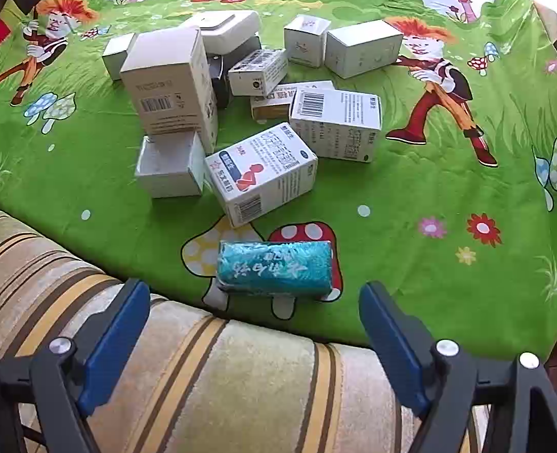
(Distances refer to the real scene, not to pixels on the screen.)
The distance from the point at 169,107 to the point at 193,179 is 5.5 centimetres.
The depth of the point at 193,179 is 21.8 centimetres.
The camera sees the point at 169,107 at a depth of 20.4 centimetres.
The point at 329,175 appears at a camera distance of 24.4 centimetres.
